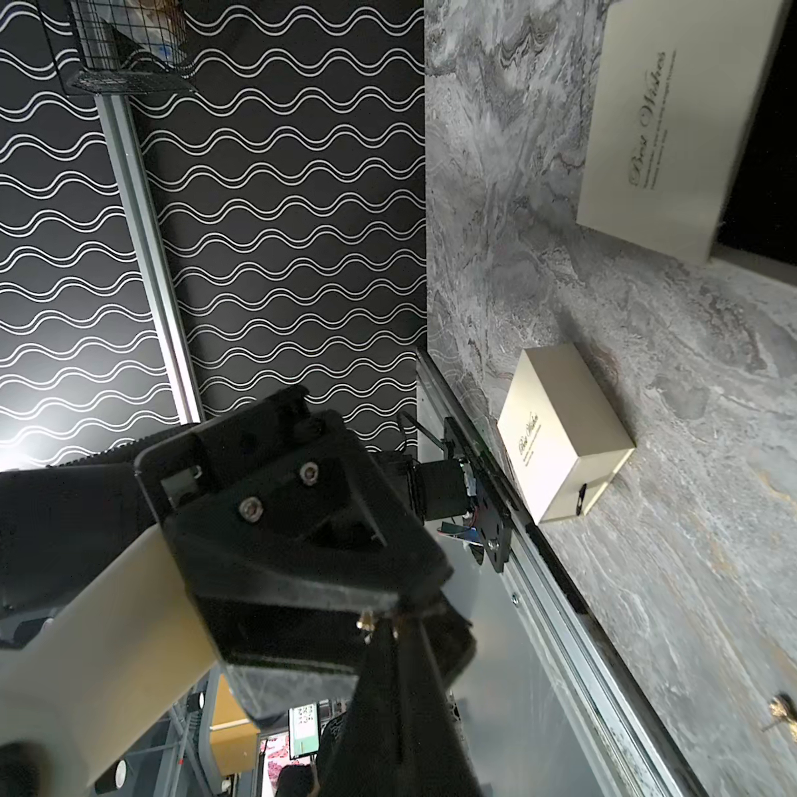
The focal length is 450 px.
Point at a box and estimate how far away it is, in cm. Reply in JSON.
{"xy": [565, 438], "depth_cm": 25.0}
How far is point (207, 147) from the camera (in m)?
0.598
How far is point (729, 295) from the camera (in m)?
0.178
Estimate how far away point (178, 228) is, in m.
0.626
